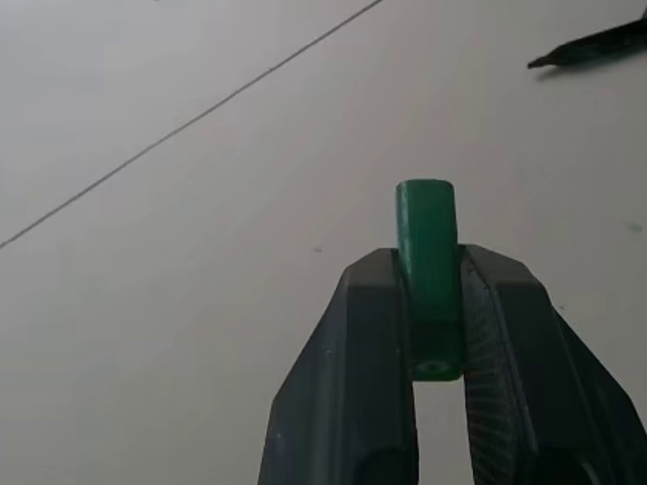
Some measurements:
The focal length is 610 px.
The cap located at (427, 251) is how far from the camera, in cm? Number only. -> 9.4
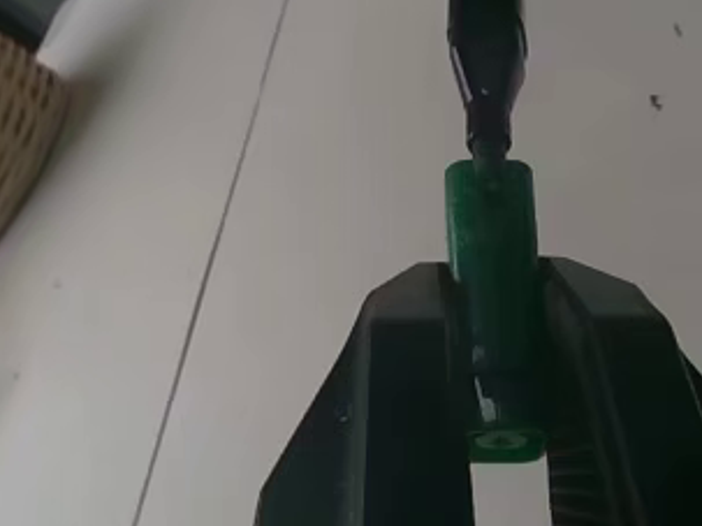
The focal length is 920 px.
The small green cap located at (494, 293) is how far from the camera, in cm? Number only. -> 9.5
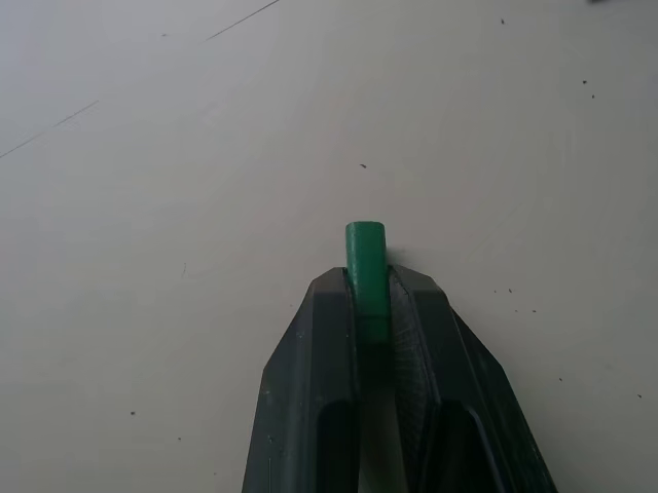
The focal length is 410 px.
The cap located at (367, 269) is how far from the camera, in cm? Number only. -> 9.2
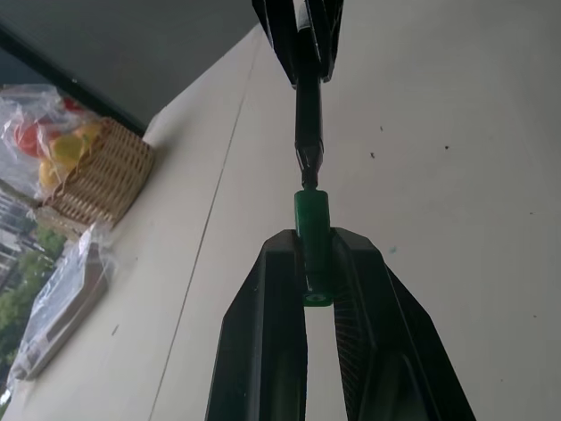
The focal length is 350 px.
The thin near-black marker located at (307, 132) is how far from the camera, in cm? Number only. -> 11.5
